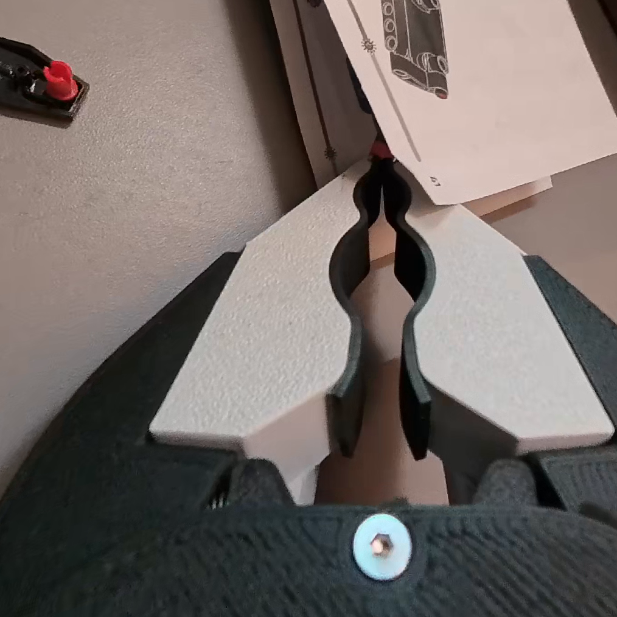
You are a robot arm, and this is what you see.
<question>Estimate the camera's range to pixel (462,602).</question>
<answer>It's 5.1 centimeters away.</answer>
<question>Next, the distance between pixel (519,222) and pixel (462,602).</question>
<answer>I get 15.3 centimeters.</answer>
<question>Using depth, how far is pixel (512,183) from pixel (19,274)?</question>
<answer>About 11.6 centimeters, straight-line.</answer>
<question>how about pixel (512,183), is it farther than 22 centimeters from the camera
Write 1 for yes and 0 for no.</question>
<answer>0</answer>
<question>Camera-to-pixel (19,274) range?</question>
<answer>Estimated at 11.6 centimeters.</answer>
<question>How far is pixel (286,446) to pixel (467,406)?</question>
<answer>Approximately 2.6 centimeters.</answer>
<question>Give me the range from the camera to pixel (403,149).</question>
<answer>About 10.6 centimeters.</answer>
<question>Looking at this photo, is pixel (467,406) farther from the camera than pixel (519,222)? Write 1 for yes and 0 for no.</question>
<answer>0</answer>
